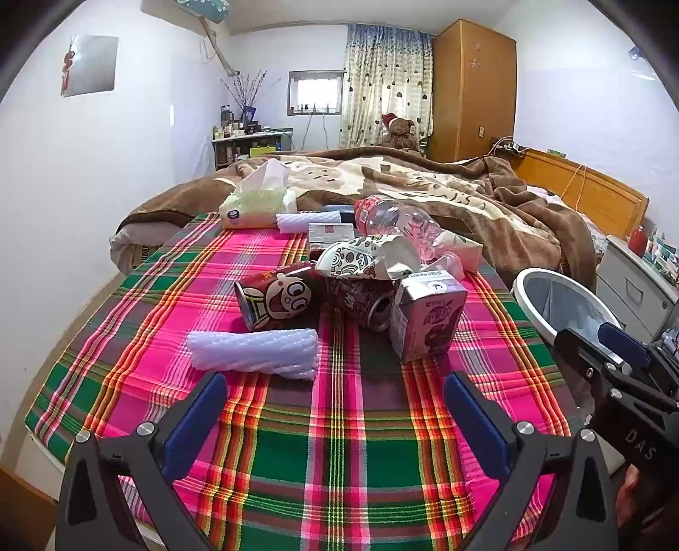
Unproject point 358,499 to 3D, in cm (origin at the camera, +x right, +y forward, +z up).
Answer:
(1.3, 12.5, -12.4)

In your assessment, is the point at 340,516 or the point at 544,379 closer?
the point at 340,516

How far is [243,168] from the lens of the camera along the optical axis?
0.940 meters

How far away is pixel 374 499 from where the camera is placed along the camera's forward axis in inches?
4.91

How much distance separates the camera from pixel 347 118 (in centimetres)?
217.8

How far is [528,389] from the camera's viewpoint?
185 millimetres

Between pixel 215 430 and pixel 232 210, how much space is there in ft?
1.271

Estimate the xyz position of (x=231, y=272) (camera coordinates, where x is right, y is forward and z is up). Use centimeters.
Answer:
(-14.3, 33.4, 3.4)

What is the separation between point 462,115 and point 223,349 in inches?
88.40

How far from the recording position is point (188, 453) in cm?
6.5

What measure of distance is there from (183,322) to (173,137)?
6.470 feet

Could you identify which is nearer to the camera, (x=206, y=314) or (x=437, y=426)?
(x=437, y=426)

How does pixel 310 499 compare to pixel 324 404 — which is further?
pixel 324 404

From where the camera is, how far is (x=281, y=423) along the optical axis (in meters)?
0.169

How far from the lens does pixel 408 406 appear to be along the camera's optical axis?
0.601ft

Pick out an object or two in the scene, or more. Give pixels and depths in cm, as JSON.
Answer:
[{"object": "plaid cloth", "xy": [297, 445], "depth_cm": 15.6}]

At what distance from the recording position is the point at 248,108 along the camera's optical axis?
6.849 ft

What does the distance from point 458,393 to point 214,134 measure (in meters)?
2.732
